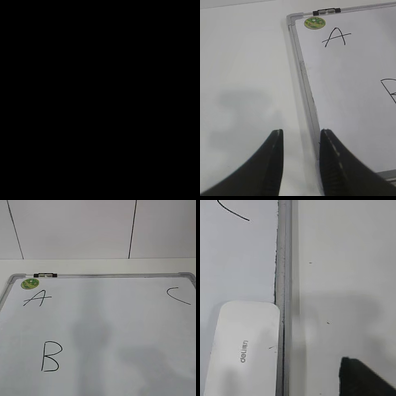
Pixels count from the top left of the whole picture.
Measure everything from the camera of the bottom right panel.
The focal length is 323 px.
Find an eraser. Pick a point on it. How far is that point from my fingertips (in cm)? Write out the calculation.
Where the fingertips would meet: pixel (257, 380), depth ≈ 12.1 cm
Eraser: pixel (242, 366), depth ≈ 29.3 cm
Ahead = object depth - fingertip depth = 29.3 - 12.1 = 17.2 cm
Right of the fingertips ≈ -1.5 cm
Down from the fingertips ≈ 2.3 cm
Straight-line distance = sqrt(ahead^2 + right^2 + down^2) = sqrt(17.2^2 + (-1.5)^2 + 2.3^2) = 17.4 cm
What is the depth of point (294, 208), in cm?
48.5
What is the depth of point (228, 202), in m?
0.481
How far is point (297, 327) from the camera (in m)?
0.361
